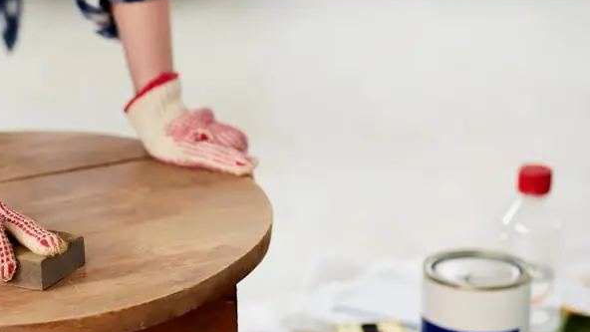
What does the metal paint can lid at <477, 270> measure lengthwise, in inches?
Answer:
About 3.9 in
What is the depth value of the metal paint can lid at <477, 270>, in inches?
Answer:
About 72.3 in
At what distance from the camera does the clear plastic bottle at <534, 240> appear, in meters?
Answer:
About 2.099 m
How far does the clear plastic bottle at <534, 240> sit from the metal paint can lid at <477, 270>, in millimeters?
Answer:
About 287 mm
